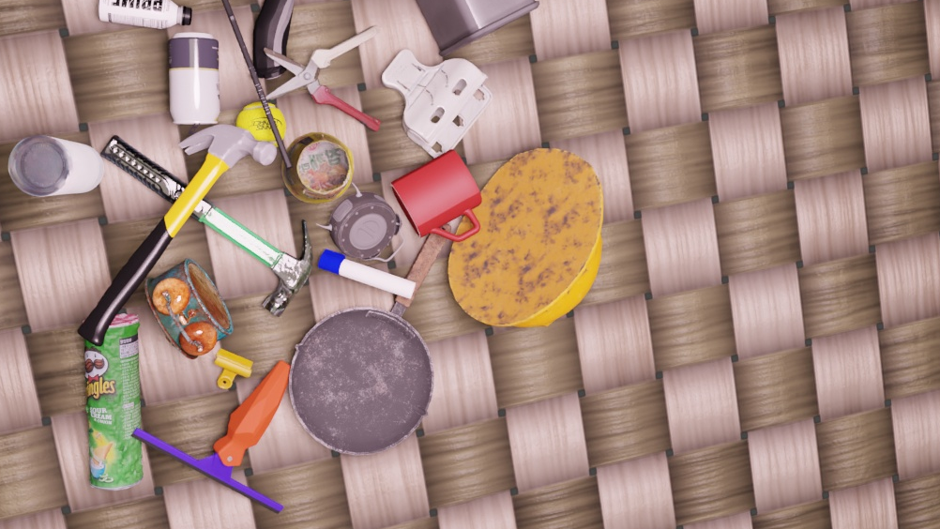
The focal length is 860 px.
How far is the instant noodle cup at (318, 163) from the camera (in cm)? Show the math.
Edge pixels: (282, 169), (354, 169)
True size across the view ≈ 9.4 cm
Apparent size = 354 - 282 = 72 px
Distance = focal length * true size / apparent size = 860 * 9.4 / 72 = 112.3 cm
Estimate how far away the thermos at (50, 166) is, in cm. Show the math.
Edge pixels: (7, 166), (104, 166)
True size across the view ≈ 11.4 cm
Apparent size = 104 - 7 = 97 px
Distance = focal length * true size / apparent size = 860 * 11.4 / 97 = 101.1 cm
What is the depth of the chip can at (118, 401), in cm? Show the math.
Edge pixels: (118, 314), (124, 489)
True size across the view ≈ 23.1 cm
Apparent size = sqrt((124 - 118)^2 + (489 - 314)^2) = 175 px
Distance = focal length * true size / apparent size = 860 * 23.1 / 175 = 113.5 cm
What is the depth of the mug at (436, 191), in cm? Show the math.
Edge pixels: (422, 165), (463, 240)
True size across the view ≈ 11.6 cm
Apparent size = sqrt((463 - 422)^2 + (240 - 165)^2) = 85 px
Distance = focal length * true size / apparent size = 860 * 11.6 / 85 = 117.4 cm
